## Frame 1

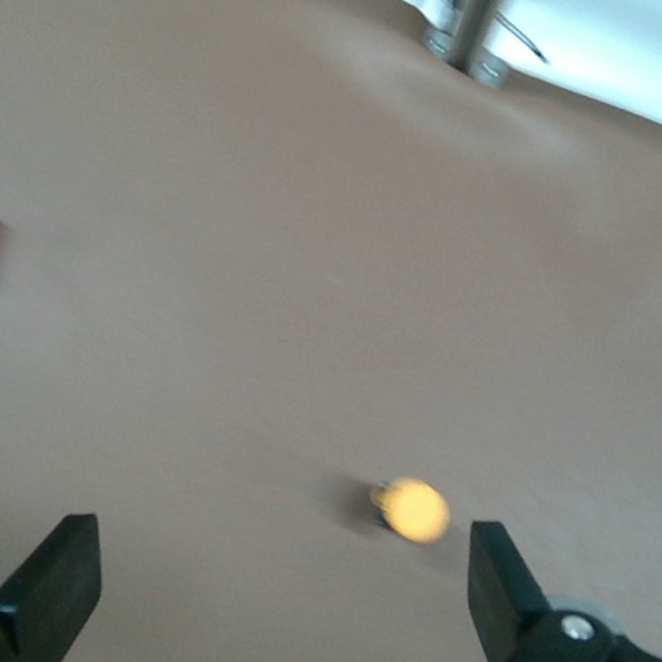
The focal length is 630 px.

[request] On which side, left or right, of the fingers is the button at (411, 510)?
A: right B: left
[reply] A: right
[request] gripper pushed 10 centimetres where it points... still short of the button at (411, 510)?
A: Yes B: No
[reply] A: Yes
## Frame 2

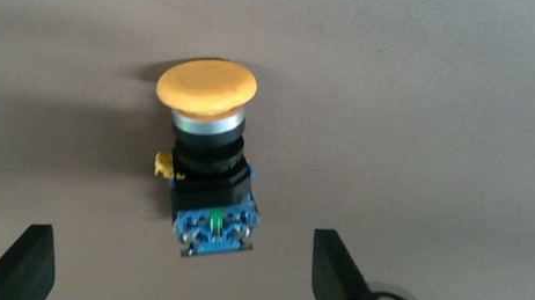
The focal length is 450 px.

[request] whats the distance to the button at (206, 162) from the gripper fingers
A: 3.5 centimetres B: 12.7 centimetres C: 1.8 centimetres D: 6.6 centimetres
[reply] A: 3.5 centimetres
